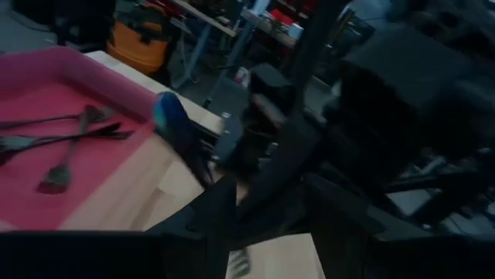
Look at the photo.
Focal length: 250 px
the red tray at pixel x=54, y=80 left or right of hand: left
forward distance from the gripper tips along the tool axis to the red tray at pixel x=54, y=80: 31 cm
